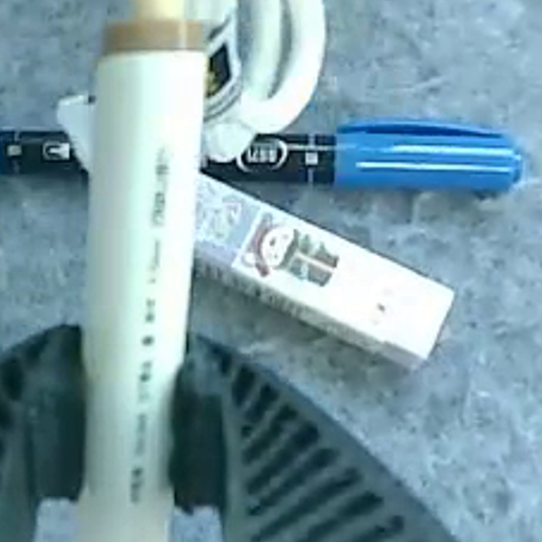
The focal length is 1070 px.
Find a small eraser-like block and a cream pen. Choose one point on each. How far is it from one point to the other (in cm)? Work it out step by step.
Small eraser-like block: pixel (333, 273), depth: about 22.4 cm
Cream pen: pixel (146, 180), depth: about 11.4 cm
Offset across the image: about 4.1 cm
Depth offset = 22.4 - 11.4 = 11.0 cm
Total distance = sqrt(offset across the image^2 + depth offset^2) = sqrt(4.1^2 + 11.0^2) = 11.7 cm
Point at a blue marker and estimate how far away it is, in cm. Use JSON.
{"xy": [383, 156], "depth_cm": 23.8}
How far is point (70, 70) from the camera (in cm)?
25.9
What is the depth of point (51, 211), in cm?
24.7
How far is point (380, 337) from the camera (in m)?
0.219
